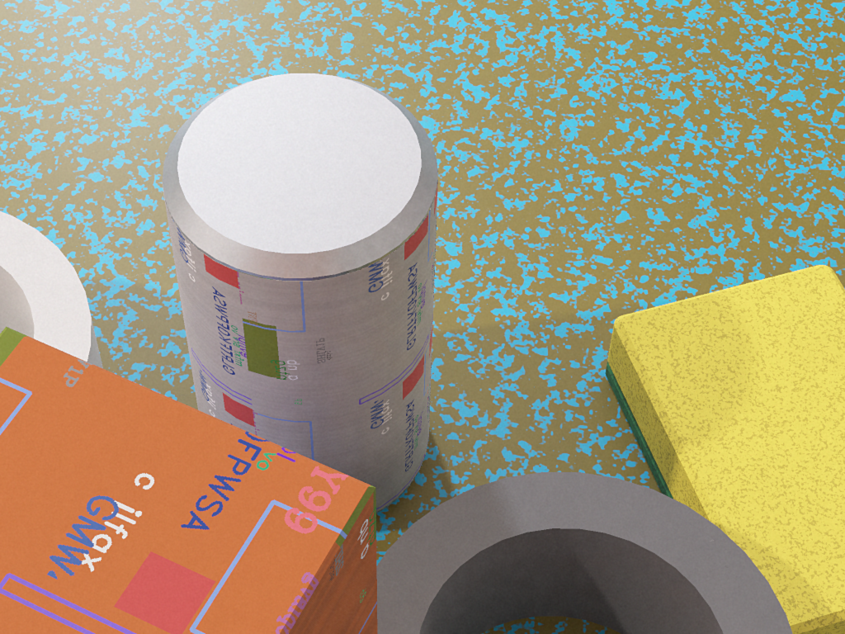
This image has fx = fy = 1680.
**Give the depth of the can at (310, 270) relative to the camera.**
Roughly 38.4 centimeters from the viewpoint.

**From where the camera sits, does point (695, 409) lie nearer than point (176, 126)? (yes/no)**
yes

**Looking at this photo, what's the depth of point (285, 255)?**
That's 38.3 centimeters.

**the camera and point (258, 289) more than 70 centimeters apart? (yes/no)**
no

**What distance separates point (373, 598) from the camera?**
Looks like 25.1 centimeters.

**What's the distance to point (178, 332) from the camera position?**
I'd estimate 52.1 centimeters.

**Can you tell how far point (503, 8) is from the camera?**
I'd say 61.2 centimeters.

